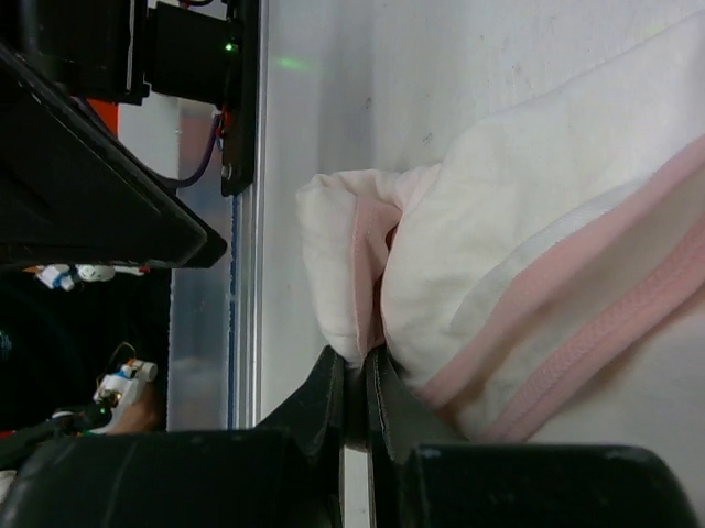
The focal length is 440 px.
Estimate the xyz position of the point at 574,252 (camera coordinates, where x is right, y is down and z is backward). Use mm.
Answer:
(41, -4, -82)

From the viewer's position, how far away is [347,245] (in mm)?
124

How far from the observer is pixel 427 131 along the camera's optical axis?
0.134 meters

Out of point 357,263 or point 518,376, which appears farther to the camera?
point 357,263

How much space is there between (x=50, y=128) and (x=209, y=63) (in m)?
0.232

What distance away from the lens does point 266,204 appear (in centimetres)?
29.5

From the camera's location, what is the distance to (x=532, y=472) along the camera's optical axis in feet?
0.103

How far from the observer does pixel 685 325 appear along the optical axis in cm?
7.0

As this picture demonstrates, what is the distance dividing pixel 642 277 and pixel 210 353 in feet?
1.343

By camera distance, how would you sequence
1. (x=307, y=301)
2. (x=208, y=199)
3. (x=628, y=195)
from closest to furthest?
(x=628, y=195), (x=307, y=301), (x=208, y=199)

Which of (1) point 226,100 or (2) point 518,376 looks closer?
(2) point 518,376

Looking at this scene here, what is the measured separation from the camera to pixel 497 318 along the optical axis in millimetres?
96

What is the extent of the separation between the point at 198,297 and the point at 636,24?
0.488 meters

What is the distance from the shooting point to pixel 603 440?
0.265 ft

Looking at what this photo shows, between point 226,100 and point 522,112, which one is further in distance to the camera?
point 226,100

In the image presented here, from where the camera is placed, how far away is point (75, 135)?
0.109 metres

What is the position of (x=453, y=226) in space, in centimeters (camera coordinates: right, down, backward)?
(2.3, -1.1, -10.8)

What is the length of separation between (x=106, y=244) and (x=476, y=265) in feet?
0.311

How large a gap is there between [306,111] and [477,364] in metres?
0.177

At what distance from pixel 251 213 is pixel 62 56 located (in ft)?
0.482

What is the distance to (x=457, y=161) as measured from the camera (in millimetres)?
109

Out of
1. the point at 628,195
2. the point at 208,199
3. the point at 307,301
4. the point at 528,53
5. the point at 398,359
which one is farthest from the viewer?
the point at 208,199

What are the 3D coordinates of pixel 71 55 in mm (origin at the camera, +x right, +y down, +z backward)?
(-178, -133, -263)
